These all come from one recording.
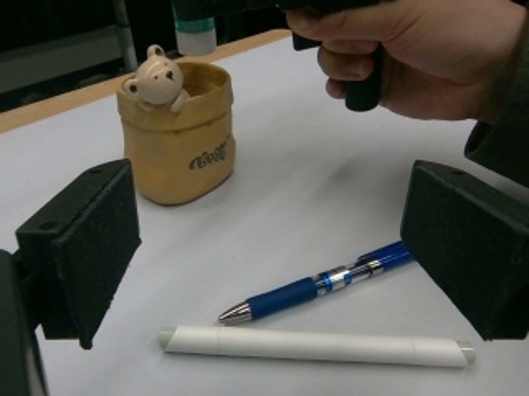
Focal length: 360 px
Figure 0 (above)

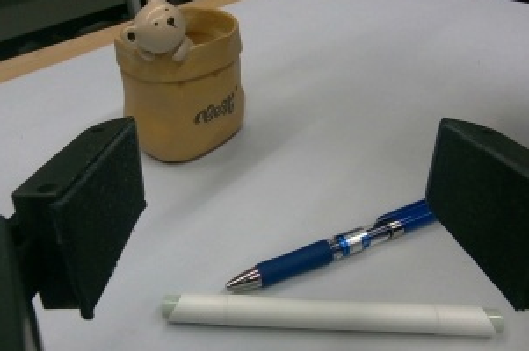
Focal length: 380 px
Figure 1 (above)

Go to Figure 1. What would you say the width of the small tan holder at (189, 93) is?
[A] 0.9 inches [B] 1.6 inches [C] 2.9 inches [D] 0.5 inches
C
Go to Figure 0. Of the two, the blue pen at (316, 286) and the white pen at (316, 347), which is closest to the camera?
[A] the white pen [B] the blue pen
A
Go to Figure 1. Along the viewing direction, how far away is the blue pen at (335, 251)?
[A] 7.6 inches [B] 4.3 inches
A
